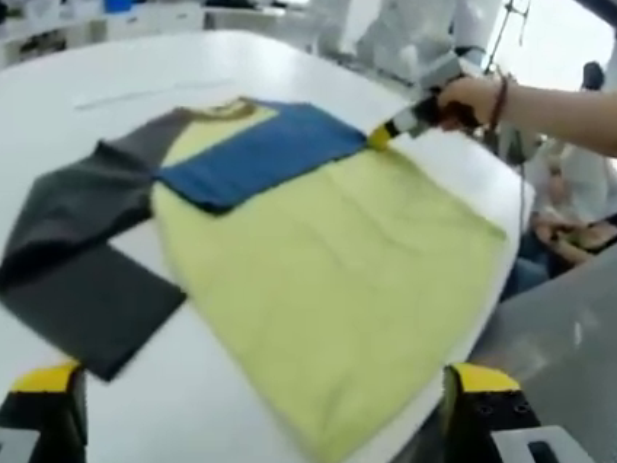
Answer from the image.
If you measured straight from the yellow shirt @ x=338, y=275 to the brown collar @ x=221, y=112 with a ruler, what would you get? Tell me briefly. approx 29.8 cm
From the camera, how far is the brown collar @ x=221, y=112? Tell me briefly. The brown collar @ x=221, y=112 sits about 40.7 cm away.
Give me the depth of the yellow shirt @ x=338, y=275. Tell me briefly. 24.7 cm from the camera.
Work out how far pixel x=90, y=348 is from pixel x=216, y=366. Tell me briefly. About 8.2 cm, straight-line.
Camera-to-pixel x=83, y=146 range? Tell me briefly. Roughly 29.0 cm.
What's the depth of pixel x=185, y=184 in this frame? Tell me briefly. Pixel x=185, y=184 sits about 27.6 cm away.
